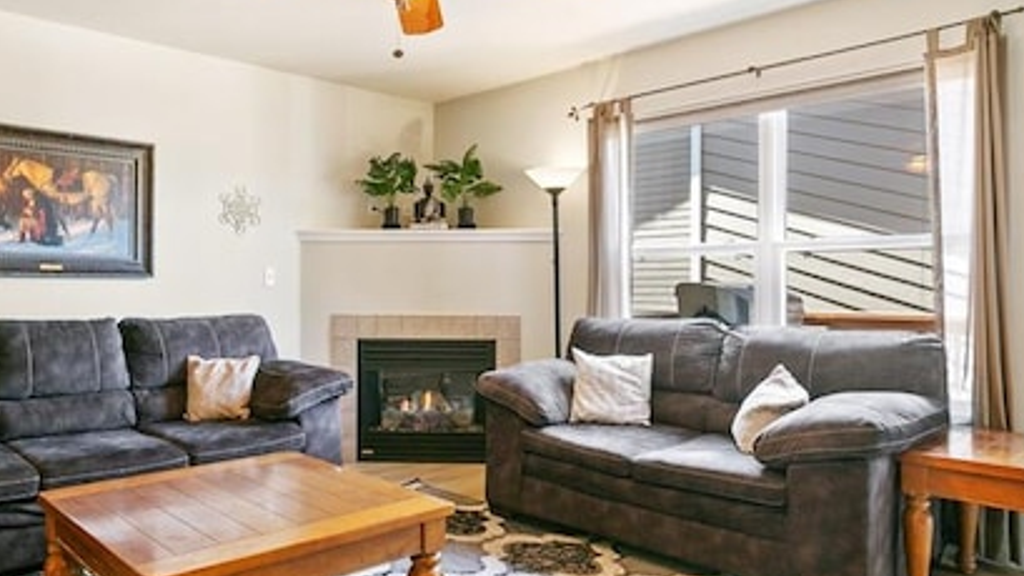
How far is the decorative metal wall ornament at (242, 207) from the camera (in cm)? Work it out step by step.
Endpoints: (239, 186), (239, 233)
Physical size ≈ 30.6 cm
Apparent size = 233 − 186 = 47 px
Focal length ≈ 750 px
Distance from the camera = focal length × physical size ÷ apparent size = 750 × 30.6 ÷ 47 = 488.3 cm
